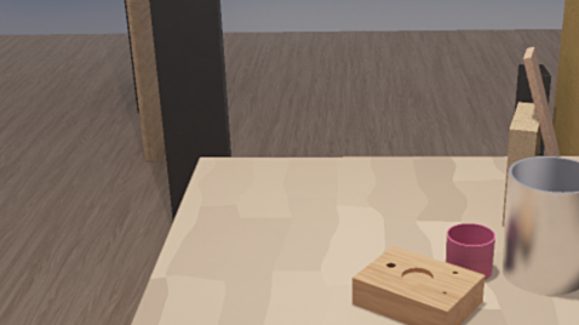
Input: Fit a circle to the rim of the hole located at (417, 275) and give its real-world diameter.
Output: 3.3 cm
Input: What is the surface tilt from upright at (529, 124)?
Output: 90 deg
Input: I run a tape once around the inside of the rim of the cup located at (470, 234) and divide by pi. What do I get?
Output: 4.9 cm
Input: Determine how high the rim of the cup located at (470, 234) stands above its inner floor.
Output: 4.2 cm
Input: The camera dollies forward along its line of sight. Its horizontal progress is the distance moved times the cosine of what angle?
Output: 24 deg
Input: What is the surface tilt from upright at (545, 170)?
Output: 0 deg
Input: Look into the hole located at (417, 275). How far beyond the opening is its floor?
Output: 0.6 cm
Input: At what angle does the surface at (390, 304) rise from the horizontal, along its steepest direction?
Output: 90 deg
